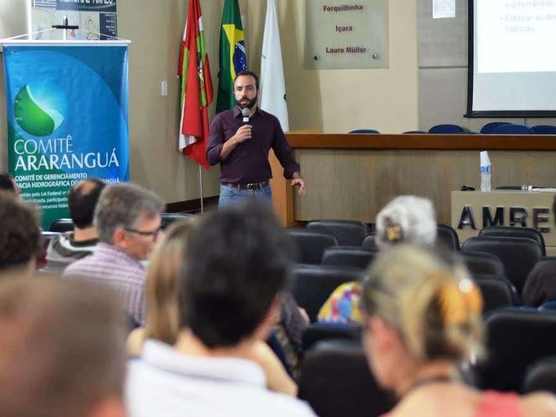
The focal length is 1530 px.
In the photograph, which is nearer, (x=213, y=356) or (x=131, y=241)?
(x=213, y=356)

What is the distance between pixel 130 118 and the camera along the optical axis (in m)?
16.0

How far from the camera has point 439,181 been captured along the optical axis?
12183mm

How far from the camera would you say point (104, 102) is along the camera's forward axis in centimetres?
1312

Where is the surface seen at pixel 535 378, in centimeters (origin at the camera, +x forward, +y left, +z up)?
(319, -54, -35)

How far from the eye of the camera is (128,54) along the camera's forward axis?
543 inches

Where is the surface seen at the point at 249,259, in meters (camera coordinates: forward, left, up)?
(2.53, 0.05, -0.09)

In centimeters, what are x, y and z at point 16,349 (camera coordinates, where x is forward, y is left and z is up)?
(129, 22, -12)

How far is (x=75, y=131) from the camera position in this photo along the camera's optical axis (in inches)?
502

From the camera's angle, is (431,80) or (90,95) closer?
(90,95)

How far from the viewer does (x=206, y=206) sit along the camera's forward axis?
59.3 ft

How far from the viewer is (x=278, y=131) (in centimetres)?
1064

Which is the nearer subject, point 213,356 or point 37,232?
point 213,356

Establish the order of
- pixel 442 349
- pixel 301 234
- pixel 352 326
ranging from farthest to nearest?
pixel 301 234 → pixel 352 326 → pixel 442 349

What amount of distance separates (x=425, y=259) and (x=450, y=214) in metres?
9.77

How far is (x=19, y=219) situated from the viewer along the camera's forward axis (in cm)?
424

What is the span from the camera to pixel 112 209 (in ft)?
17.0

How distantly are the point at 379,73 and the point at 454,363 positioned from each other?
1533 cm

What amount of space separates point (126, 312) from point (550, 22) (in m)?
12.0

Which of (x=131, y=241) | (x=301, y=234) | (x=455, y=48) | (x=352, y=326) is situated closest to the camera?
(x=352, y=326)

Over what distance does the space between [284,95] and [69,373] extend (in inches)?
650

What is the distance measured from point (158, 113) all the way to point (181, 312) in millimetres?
13854

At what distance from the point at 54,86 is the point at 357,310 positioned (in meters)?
8.61
